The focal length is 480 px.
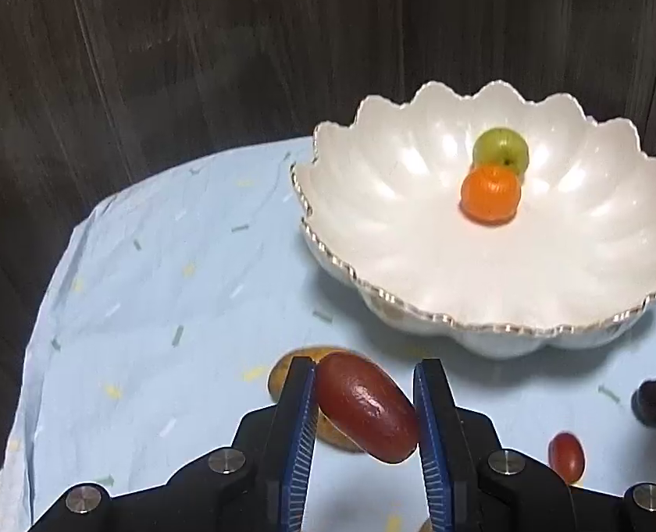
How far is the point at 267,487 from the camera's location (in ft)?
0.239

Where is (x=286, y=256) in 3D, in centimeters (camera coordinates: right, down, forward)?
(-3.1, -0.7, 35.5)

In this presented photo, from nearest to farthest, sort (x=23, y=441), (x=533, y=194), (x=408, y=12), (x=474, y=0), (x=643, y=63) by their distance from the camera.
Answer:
(x=23, y=441)
(x=533, y=194)
(x=643, y=63)
(x=474, y=0)
(x=408, y=12)

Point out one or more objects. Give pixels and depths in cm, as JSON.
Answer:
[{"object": "small red fruit", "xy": [567, 455], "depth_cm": 20.4}, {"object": "green fruit", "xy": [500, 147], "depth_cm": 35.3}, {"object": "light blue cloth", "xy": [184, 282], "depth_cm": 34.3}, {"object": "dark red oblong fruit", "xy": [368, 407], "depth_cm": 10.4}, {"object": "white scalloped bowl", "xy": [606, 298], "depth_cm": 27.1}]

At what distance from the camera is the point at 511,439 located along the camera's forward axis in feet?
0.751

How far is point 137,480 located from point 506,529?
228 millimetres

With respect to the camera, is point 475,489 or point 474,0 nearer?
point 475,489

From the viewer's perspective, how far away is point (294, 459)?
8.0cm

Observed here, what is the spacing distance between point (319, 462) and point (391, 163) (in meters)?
0.250

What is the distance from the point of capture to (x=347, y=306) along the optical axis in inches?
12.38

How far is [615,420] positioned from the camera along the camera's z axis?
22.3 cm

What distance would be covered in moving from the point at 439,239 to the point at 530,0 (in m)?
0.355

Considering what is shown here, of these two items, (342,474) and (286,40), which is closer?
(342,474)

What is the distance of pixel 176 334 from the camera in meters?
0.307

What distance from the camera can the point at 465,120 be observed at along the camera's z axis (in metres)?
0.398

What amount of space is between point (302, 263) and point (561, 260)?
7.37 inches

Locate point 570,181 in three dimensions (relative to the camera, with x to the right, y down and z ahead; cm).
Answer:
(20.3, -7.1, 36.2)

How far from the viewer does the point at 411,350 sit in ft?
0.924
